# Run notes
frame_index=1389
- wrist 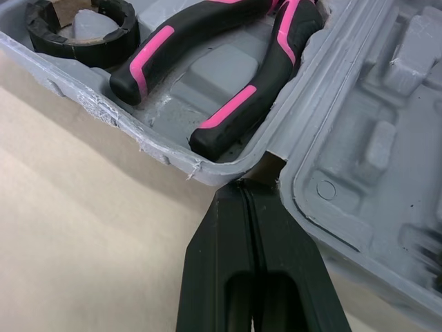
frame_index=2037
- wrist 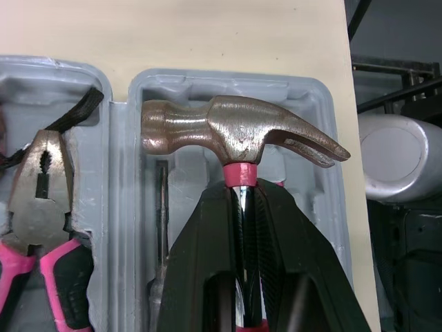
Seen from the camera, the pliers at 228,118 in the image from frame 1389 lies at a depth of 94 mm.
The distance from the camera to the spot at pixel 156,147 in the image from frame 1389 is 86 mm.
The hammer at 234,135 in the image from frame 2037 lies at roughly 91 mm from the camera.
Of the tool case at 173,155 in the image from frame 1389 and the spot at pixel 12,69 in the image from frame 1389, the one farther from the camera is the spot at pixel 12,69 in the image from frame 1389.
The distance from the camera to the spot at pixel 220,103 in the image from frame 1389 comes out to 112 mm.
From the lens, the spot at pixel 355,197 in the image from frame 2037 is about 181 mm away.
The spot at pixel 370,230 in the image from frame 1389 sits 82 mm from the camera.
